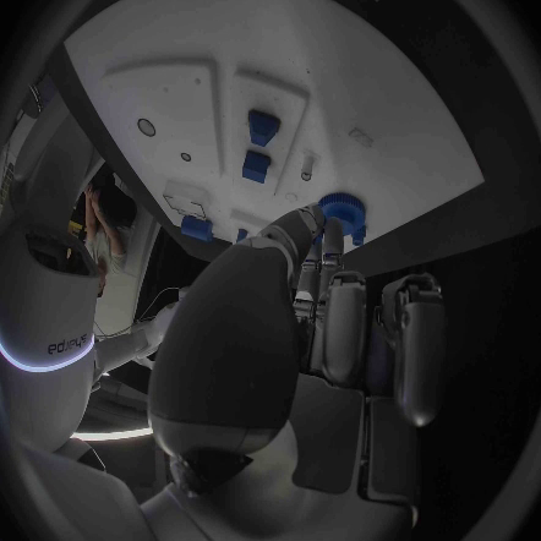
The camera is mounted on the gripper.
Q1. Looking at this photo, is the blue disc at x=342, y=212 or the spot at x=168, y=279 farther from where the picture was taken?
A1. the spot at x=168, y=279

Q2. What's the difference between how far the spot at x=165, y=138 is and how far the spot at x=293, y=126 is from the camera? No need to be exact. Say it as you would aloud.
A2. three centimetres

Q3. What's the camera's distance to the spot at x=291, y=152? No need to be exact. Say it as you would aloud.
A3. fourteen centimetres

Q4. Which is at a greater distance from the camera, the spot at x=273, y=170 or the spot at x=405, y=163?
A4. the spot at x=273, y=170

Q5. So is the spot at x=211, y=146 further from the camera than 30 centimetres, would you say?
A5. nope

